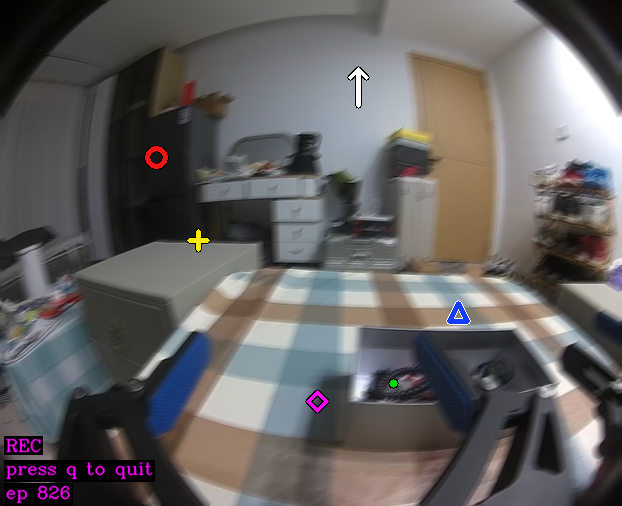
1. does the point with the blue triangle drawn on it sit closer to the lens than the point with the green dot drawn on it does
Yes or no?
No.
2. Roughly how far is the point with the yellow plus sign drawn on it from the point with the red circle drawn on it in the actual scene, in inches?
34
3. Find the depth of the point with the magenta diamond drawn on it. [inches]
8
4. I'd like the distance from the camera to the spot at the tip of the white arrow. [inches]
64
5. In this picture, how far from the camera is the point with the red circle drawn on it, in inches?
63
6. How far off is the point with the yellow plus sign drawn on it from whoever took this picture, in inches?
72
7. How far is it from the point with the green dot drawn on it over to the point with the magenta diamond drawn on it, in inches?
3
